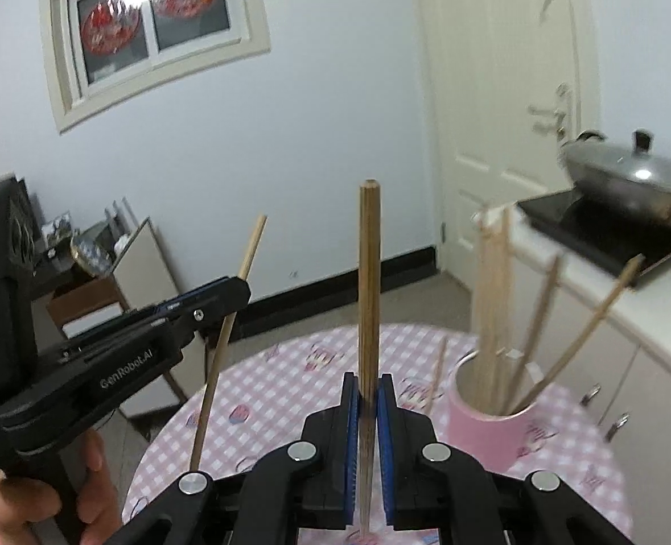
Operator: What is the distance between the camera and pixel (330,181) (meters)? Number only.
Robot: 1.633
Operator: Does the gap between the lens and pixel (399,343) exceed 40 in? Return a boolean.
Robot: False
